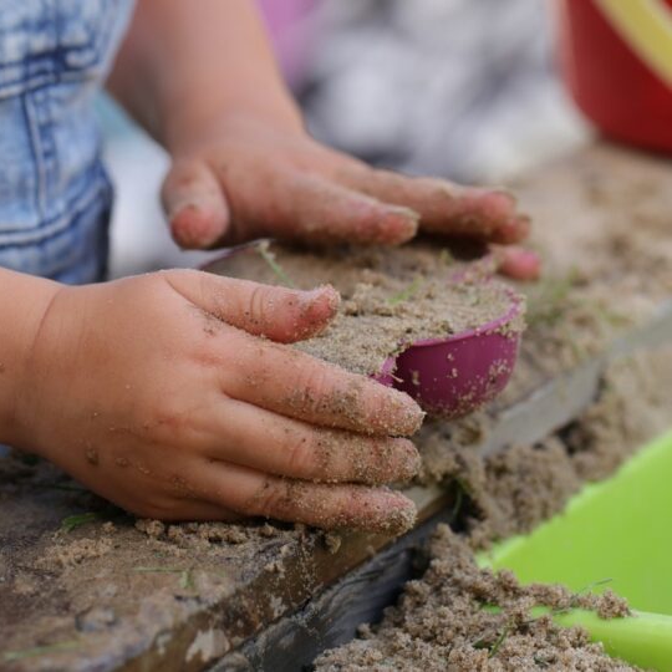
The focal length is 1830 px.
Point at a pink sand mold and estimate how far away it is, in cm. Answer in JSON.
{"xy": [452, 362], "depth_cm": 53.3}
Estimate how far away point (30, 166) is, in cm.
64.1
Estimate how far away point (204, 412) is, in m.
0.487
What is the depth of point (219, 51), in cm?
72.3
